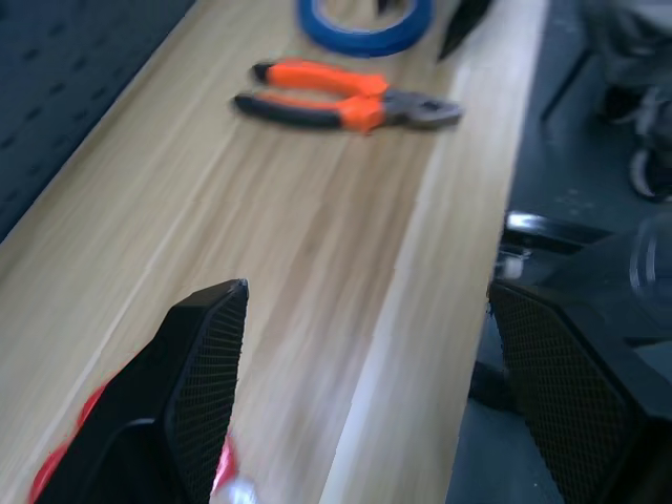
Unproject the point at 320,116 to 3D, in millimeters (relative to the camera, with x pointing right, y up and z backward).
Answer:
(-10, 93, -278)

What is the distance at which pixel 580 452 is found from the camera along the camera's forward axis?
68 millimetres

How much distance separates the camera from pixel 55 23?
23.7cm

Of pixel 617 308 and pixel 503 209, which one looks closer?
pixel 503 209

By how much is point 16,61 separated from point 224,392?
0.247m

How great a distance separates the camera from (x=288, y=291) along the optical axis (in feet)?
0.773

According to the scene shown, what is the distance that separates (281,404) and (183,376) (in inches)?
6.17

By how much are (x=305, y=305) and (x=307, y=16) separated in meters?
0.251

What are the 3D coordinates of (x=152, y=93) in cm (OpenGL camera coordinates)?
(-13.5, 11.8, -30.2)

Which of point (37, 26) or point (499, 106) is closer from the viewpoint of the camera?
point (37, 26)

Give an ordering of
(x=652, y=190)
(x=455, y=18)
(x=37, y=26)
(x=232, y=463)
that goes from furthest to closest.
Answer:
(x=652, y=190) → (x=455, y=18) → (x=37, y=26) → (x=232, y=463)

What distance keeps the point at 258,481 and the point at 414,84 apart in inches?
10.82

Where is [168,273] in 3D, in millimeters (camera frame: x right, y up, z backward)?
(-98, -11, -241)

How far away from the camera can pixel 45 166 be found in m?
0.261

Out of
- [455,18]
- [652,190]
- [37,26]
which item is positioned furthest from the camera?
[652,190]

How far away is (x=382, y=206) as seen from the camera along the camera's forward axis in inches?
10.15

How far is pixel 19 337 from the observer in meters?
0.226

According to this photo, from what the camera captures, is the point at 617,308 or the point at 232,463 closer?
the point at 232,463

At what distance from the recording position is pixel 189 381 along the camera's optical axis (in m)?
0.065

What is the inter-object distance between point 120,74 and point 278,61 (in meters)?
0.115

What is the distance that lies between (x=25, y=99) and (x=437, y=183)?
0.817 feet

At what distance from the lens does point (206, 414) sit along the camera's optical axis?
0.237 feet

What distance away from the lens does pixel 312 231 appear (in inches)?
9.89
